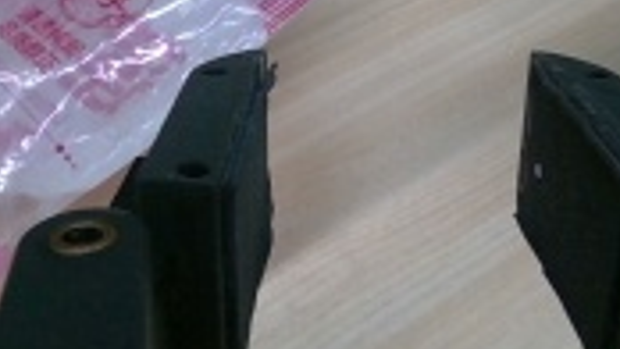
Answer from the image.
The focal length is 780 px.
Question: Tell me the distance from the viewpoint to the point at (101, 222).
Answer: 76 millimetres

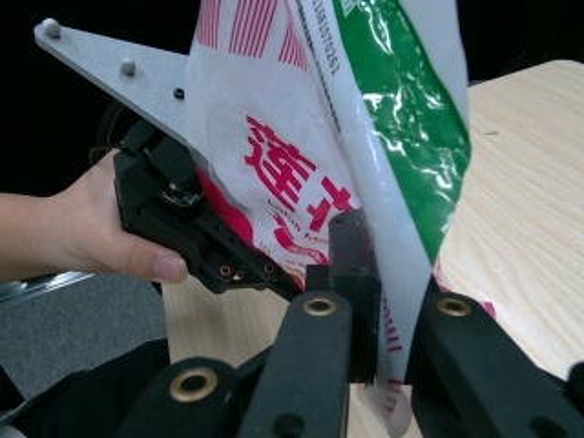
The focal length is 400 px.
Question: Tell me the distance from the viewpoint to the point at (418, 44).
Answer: 70 millimetres

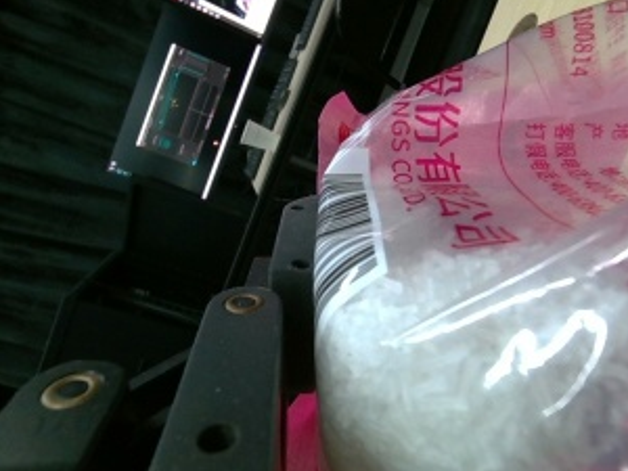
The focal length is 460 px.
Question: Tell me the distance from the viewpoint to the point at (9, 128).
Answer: 2117 millimetres

